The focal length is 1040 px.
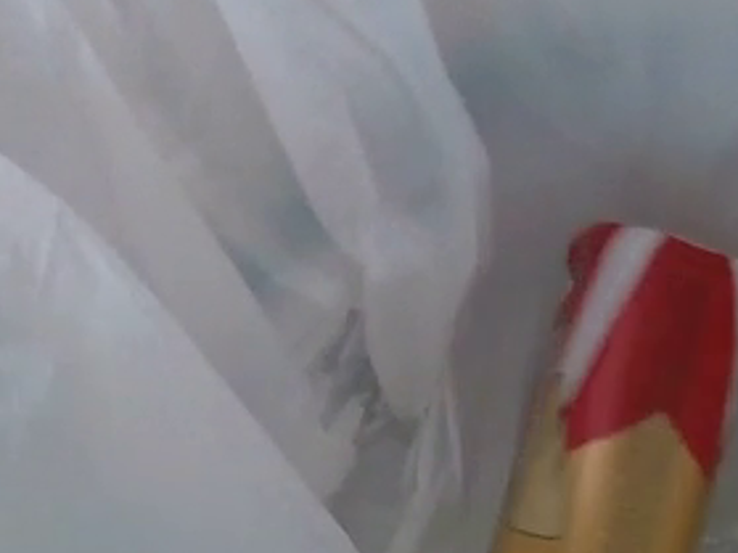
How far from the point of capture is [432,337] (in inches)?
13.79

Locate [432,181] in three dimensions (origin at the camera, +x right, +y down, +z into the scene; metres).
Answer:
(0.019, -0.028, 0.304)

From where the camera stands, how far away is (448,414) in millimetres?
374

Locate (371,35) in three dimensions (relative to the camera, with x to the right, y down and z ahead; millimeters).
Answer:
(1, -60, 260)

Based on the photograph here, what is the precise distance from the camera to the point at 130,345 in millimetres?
160

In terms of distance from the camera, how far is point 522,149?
0.321 metres

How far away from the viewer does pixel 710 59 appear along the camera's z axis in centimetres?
28.5

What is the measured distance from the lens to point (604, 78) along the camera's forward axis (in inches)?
11.75

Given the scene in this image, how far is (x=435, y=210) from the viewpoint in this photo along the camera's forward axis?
31.2 centimetres

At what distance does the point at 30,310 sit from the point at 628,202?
235mm

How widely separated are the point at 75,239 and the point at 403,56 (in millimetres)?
123

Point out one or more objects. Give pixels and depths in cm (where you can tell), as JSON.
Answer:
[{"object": "white bag liner", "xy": [48, 38], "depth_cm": 19.7}, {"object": "red-and-gold-labelled bottle", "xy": [625, 440]}]

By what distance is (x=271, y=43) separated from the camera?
0.242 metres

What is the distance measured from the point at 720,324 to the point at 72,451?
22.3cm
